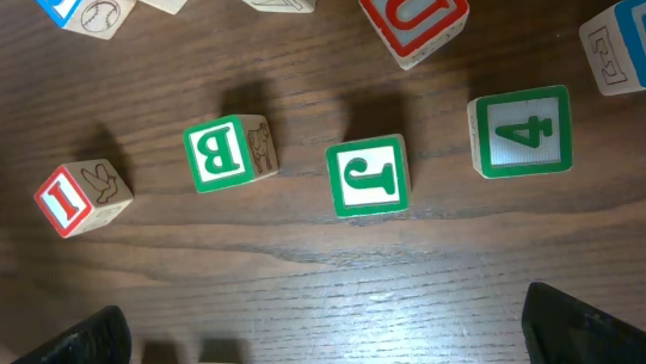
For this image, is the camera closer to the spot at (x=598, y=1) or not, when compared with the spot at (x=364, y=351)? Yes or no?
Yes
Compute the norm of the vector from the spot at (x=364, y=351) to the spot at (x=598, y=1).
About 7.3 inches
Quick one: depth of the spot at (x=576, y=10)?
About 6.2 inches
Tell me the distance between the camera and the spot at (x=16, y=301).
About 10.2 inches
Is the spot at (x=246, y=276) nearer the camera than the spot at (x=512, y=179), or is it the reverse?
The spot at (x=512, y=179)
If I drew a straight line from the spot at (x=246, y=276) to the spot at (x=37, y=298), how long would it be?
About 6.3 inches
